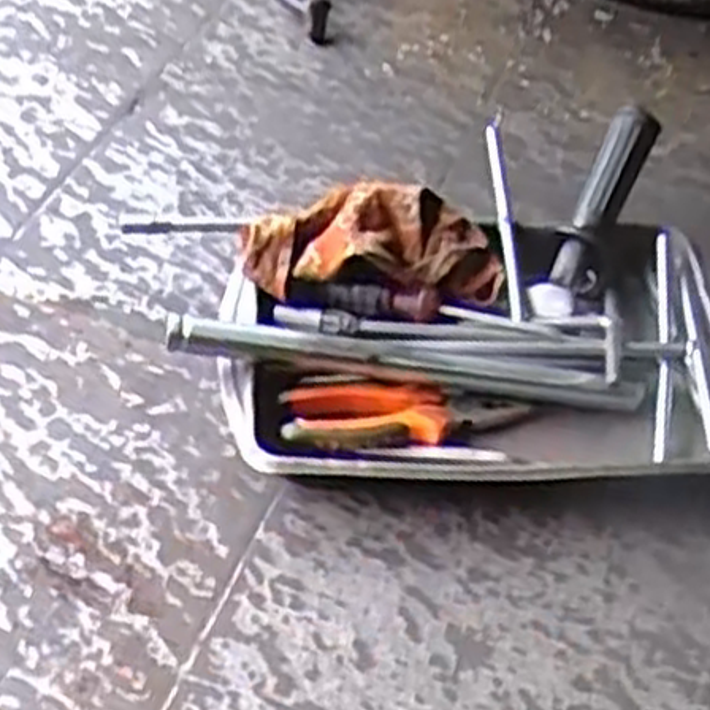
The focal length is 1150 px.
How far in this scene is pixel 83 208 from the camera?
94.3cm

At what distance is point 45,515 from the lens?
2.410ft

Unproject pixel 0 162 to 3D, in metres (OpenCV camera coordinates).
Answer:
(-0.299, -0.162, 0.977)

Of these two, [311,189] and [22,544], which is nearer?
[22,544]

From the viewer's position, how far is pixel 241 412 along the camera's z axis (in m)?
0.745

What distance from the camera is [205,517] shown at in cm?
73.9

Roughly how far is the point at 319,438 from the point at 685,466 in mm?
234

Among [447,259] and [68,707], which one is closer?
[68,707]

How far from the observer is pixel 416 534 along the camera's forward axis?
739 millimetres

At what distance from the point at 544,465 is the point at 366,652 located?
171mm

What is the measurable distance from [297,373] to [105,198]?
0.910 feet

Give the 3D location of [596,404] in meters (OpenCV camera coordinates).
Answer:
(0.167, 0.035, 0.799)

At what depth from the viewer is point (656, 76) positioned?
1077 millimetres

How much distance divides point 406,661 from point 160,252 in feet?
1.289

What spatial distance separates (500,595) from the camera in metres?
0.709

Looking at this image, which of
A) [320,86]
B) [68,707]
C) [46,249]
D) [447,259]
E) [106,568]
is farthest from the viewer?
[320,86]

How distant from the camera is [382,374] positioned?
787 millimetres

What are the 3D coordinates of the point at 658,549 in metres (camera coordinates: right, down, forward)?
(0.195, 0.125, 0.736)

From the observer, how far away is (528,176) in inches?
39.73

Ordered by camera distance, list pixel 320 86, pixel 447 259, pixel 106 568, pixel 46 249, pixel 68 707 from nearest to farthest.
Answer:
pixel 68 707, pixel 106 568, pixel 447 259, pixel 46 249, pixel 320 86

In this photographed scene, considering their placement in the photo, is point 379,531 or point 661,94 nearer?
point 379,531

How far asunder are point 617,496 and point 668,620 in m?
0.086

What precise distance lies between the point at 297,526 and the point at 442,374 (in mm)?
148
